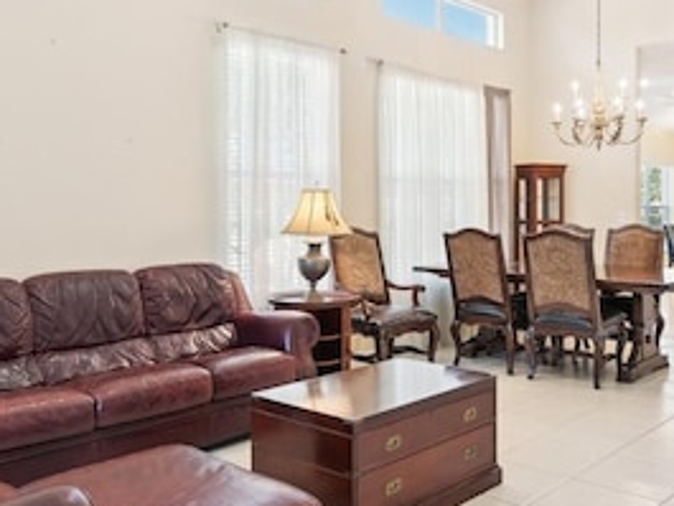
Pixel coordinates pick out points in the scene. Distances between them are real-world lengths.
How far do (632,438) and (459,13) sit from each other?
4602 millimetres

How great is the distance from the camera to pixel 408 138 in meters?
6.42

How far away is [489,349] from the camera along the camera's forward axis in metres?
6.32

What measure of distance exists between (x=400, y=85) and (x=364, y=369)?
3367mm

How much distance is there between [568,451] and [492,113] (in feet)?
14.9

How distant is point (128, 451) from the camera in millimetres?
3645

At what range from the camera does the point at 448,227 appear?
696cm

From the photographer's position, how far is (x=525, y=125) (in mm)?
7906

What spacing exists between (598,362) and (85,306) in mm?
3317

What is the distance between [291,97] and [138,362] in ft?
7.42

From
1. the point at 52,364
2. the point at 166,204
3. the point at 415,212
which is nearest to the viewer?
the point at 52,364

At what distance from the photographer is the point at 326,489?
294cm

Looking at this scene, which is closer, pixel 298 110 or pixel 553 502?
pixel 553 502

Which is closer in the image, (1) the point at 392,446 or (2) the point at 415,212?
(1) the point at 392,446

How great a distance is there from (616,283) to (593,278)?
303 millimetres

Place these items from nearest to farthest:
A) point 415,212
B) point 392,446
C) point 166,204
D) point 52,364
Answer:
point 392,446 → point 52,364 → point 166,204 → point 415,212

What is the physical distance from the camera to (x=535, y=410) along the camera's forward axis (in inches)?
182

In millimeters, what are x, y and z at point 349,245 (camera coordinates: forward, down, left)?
(5827, -77, -125)

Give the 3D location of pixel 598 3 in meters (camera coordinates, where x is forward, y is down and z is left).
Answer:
(7.27, -2.59, -2.73)

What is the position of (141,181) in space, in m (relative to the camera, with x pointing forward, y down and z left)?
(4.66, -0.46, 1.19)

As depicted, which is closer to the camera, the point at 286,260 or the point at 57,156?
the point at 57,156

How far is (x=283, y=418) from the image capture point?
308 cm

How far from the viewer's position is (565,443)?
13.1ft
